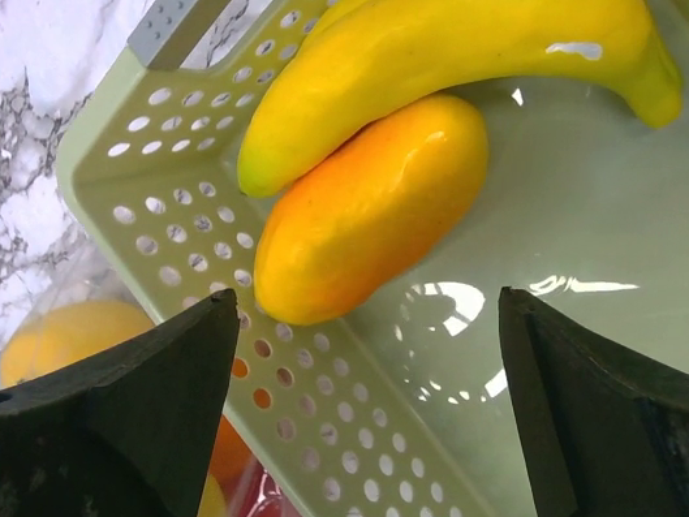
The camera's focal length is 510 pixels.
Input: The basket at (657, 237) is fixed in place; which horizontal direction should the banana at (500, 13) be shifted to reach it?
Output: right
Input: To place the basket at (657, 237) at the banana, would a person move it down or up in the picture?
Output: up
